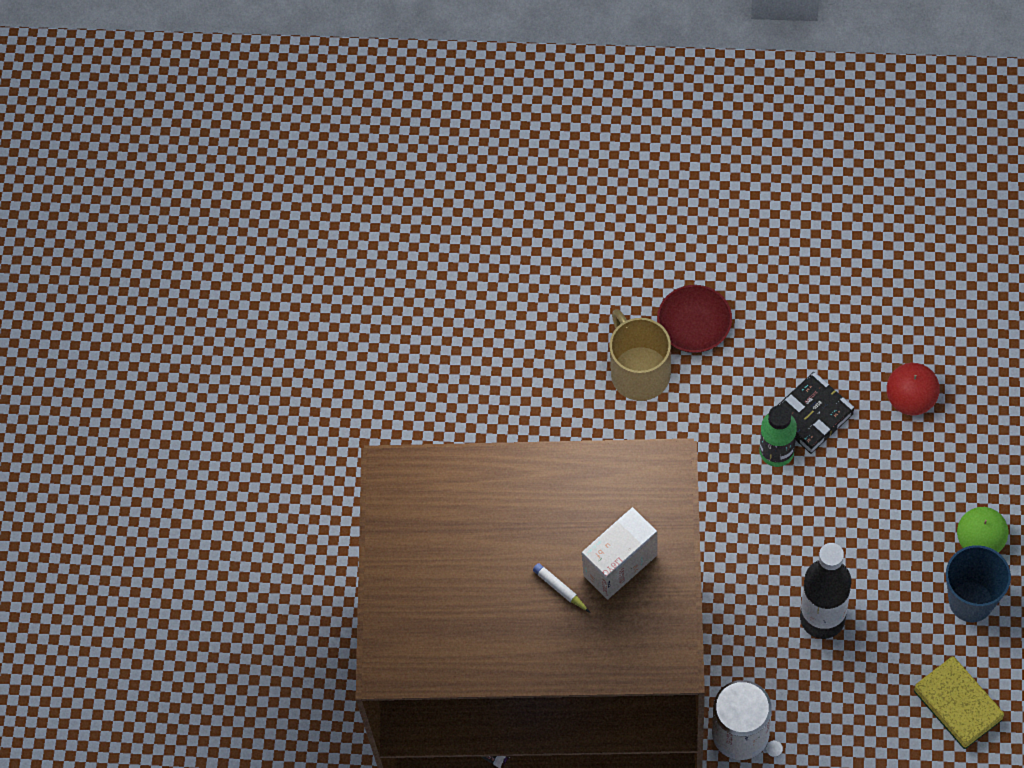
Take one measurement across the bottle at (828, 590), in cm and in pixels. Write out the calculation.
True span: about 5.9 cm
Edge pixels: (803, 587), (849, 594)
Span in pixels = sqrt((849 - 803)^2 + (594 - 587)^2) = 47 px
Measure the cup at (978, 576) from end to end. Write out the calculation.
True span: about 10.0 cm
Edge pixels: (978, 545), (978, 621)
Span in pixels = 621 - 545 = 76 px
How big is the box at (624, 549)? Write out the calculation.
True span: about 9.7 cm
Edge pixels: (589, 580), (650, 526)
Span in pixels = sqrt((650 - 589)^2 + (580 - 526)^2) = 81 px
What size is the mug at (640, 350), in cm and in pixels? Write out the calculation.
True span: about 11.3 cm
Edge pixels: (640, 318), (640, 400)
Span in pixels = 400 - 318 = 82 px
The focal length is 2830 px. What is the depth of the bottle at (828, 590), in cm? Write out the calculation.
Depth = focal length * true span / span in pixels = 2830 * 5.9 / 47 = 355.3 cm
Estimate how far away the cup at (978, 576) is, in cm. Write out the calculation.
Depth = focal length * true span / span in pixels = 2830 * 10.0 / 76 = 372.4 cm
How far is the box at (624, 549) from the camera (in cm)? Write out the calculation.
Depth = focal length * true span / span in pixels = 2830 * 9.7 / 81 = 338.9 cm
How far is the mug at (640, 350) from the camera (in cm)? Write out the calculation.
Depth = focal length * true span / span in pixels = 2830 * 11.3 / 82 = 390.0 cm
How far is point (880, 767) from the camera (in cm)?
365.4
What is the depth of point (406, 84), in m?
4.116
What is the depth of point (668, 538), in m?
3.317
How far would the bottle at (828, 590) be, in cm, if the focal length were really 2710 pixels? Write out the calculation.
Depth = focal length * true span / span in pixels = 2710 * 5.9 / 47 = 340.2 cm
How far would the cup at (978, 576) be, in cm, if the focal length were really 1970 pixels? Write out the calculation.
Depth = focal length * true span / span in pixels = 1970 * 10.0 / 76 = 259.2 cm
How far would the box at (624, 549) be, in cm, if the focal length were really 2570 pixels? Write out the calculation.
Depth = focal length * true span / span in pixels = 2570 * 9.7 / 81 = 307.8 cm
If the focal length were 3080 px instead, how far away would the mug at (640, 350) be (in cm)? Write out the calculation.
Depth = focal length * true span / span in pixels = 3080 * 11.3 / 82 = 424.4 cm
